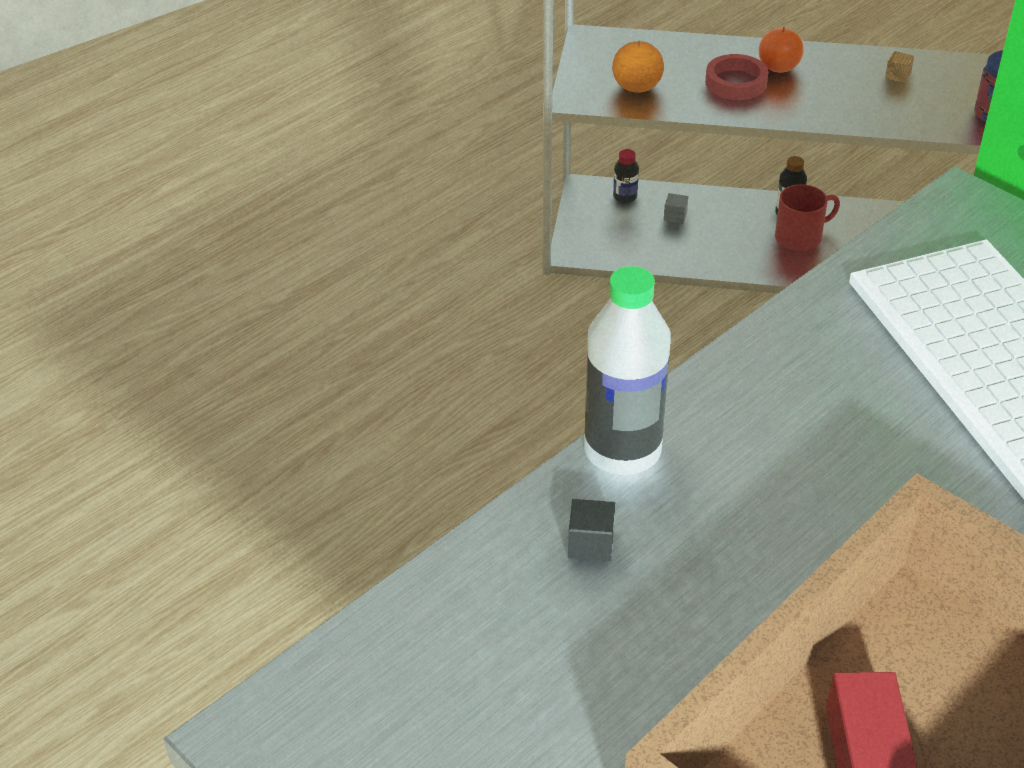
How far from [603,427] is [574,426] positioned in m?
1.338

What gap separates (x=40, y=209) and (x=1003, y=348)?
2.108 meters

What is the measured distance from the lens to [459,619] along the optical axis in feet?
3.452

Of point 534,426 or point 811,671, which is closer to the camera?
point 811,671

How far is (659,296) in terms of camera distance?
8.812ft

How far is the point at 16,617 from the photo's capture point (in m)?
2.194

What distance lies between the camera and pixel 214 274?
2741 millimetres

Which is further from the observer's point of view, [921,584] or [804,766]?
[921,584]

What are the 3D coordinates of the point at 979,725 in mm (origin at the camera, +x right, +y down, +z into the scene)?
(296, 216, 984)

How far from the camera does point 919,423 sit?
118.3 cm

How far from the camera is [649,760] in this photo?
88.4cm

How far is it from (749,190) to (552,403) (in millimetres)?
660

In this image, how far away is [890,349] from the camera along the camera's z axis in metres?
1.244

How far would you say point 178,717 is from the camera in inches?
81.51

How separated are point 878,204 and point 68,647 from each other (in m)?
1.612

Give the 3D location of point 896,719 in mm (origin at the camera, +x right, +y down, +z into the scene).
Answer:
(233, 203, 941)
